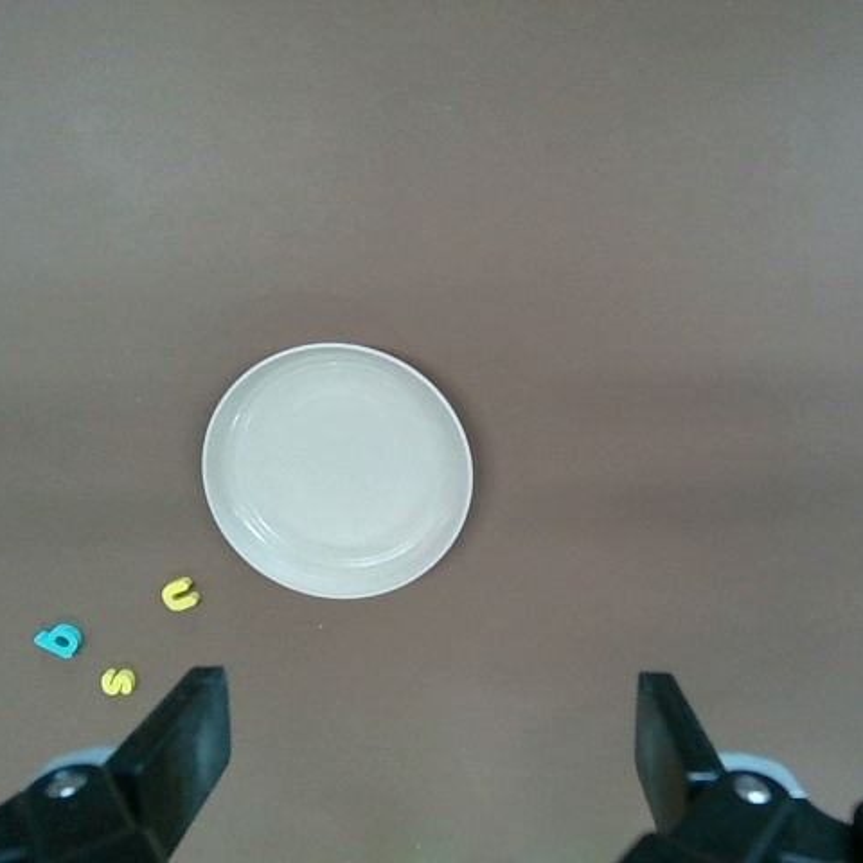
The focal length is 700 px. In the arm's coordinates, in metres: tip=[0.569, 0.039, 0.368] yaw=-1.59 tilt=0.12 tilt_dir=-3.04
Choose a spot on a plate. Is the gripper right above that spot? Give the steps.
Plate: pixel (338, 459)
Where the gripper would land: (457, 397)
Offset right in the image ~ -0.091 m
Offset up in the image ~ -0.046 m
Image right, in the arm's axes = (cos(yaw), sin(yaw)) = (cos(-1.59), sin(-1.59)) = (-0.019, -1.000)
Image up, in the arm's axes = (-sin(yaw), cos(yaw)) = (1.000, -0.019)
Move = offset right * image right + offset up * image up = -0.091 * (-0.019, -1.000) + (-0.046) * (1.000, -0.019) = (-0.044, 0.092) m
Target = tip + move = (0.569, 0.039) + (-0.044, 0.092) = (0.525, 0.131) m
Distance to move = sqrt((-0.044)**2 + 0.092**2) = 0.102 m
Lined up (within 0.02 m)? 0.102 >= 0.02, so no
